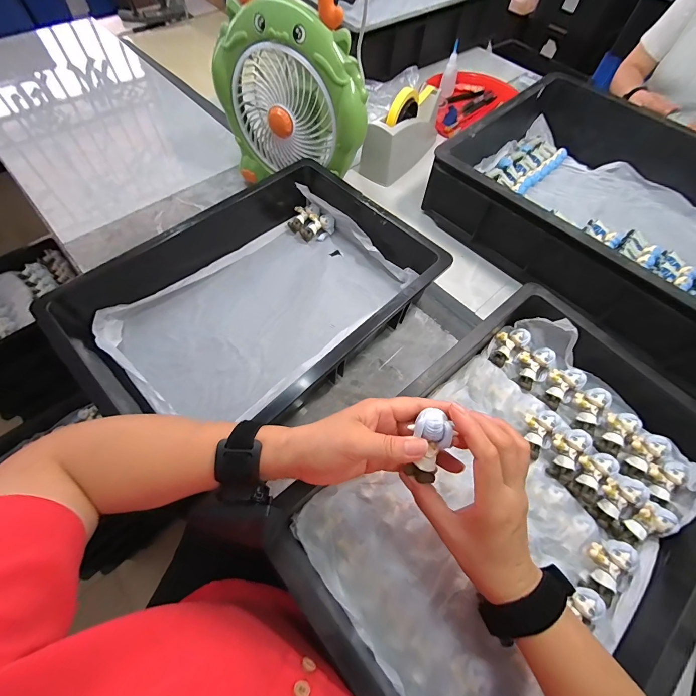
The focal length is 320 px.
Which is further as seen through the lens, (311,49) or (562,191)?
(562,191)

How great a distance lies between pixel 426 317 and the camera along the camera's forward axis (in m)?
0.510

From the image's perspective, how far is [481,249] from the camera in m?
0.558

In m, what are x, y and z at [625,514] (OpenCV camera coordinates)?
(0.308, 0.185, 0.359)

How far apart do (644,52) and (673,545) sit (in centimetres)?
111.9

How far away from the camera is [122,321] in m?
0.473

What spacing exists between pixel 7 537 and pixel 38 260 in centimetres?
150.4

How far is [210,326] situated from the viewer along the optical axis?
47.8 centimetres

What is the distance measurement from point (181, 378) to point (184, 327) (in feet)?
0.267

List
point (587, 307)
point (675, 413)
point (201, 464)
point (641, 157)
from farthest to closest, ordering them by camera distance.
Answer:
point (641, 157) > point (587, 307) > point (675, 413) > point (201, 464)

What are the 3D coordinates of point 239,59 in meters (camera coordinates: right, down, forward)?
(-0.151, -0.403, 0.452)

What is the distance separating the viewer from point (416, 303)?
0.517 meters

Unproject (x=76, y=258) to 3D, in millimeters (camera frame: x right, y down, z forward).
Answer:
(-449, -148, 534)

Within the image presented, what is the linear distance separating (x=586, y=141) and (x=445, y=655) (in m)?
0.845

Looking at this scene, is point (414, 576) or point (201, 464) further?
point (414, 576)

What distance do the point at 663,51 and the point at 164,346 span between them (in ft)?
4.215

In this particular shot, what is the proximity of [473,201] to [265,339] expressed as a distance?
388 mm

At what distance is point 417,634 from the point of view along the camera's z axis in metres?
0.306

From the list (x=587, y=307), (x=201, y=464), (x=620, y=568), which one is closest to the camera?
(x=201, y=464)

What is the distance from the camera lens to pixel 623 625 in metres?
0.298

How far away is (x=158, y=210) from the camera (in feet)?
1.963

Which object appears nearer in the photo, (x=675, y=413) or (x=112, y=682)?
(x=112, y=682)

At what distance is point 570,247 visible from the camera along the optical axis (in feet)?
1.507
